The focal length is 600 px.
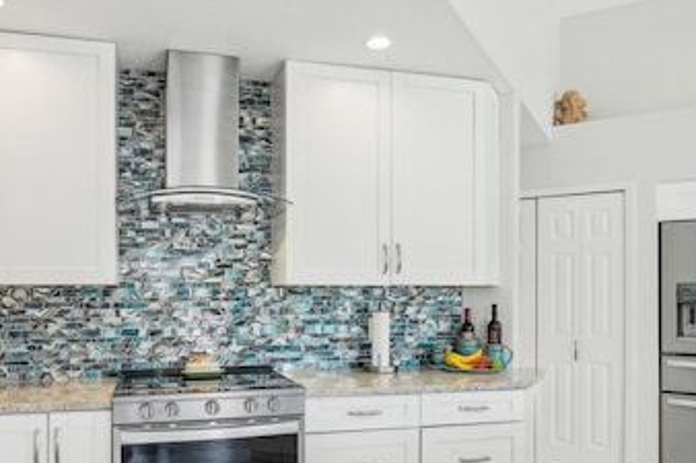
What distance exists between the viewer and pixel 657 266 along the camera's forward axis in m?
4.11

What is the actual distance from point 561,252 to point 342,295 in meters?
1.91

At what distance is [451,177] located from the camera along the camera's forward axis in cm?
327

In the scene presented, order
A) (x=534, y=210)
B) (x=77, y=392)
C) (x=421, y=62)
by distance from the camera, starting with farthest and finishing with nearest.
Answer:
(x=534, y=210) → (x=421, y=62) → (x=77, y=392)

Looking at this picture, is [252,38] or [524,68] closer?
[252,38]

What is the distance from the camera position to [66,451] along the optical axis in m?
2.17

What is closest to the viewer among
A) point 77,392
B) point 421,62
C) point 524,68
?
point 77,392

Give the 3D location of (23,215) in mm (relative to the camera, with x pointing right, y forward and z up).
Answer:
(-1399, 2529, 67)

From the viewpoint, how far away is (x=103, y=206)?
264cm

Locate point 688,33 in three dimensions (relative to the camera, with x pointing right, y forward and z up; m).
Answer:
(2.42, 4.62, 1.39)

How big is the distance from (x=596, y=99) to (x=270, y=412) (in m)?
3.73

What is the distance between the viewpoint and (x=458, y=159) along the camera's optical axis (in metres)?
3.28

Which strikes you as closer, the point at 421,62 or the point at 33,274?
the point at 33,274

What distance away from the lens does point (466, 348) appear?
3233 millimetres

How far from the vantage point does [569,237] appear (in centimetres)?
439

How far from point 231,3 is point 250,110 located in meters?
0.84

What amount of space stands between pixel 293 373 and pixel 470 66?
178 cm

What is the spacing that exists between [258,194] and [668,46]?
3.46 m

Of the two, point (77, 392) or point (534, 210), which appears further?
point (534, 210)

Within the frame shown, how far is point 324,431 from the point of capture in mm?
2521

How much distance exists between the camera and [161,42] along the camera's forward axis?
2736mm

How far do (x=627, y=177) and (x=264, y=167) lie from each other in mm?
2522

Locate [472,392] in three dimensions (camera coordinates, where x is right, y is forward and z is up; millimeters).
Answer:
(567, 2767, -747)
